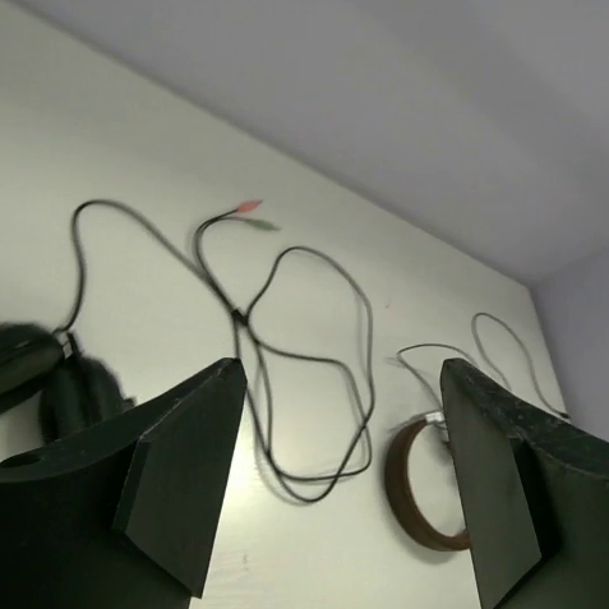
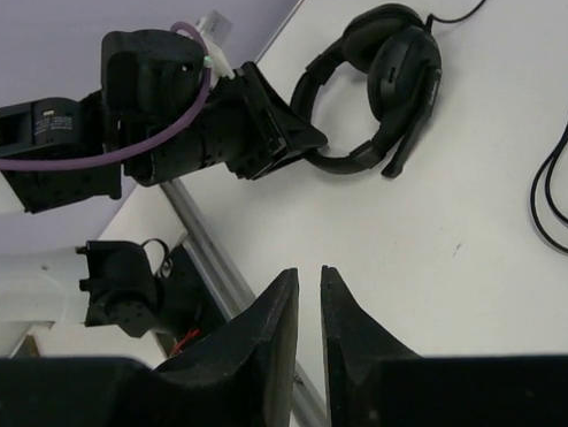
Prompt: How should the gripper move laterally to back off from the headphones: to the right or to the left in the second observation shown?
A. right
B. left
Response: B.

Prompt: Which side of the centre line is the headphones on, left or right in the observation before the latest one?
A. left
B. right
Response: A.

